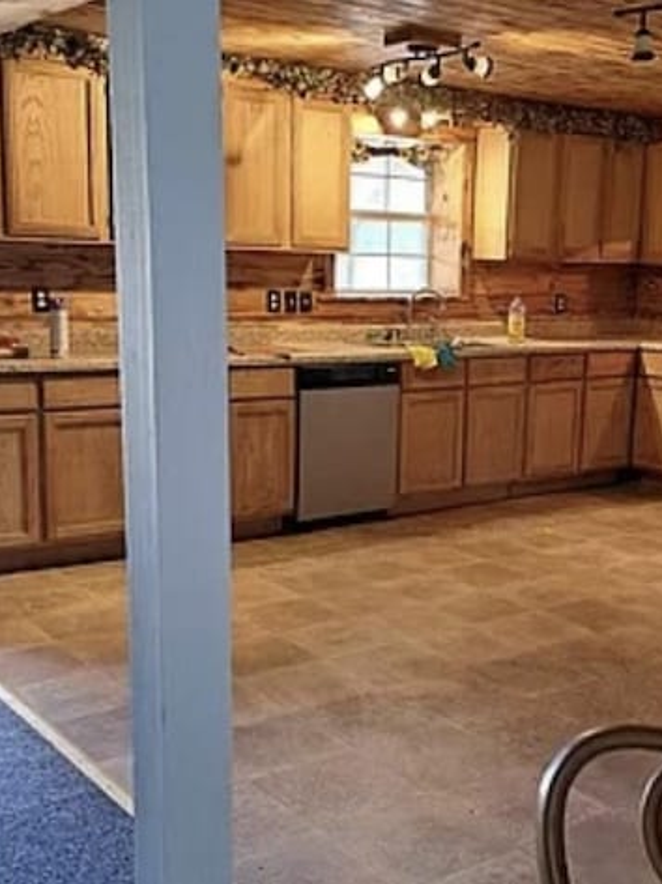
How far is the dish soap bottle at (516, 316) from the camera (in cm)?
687.9
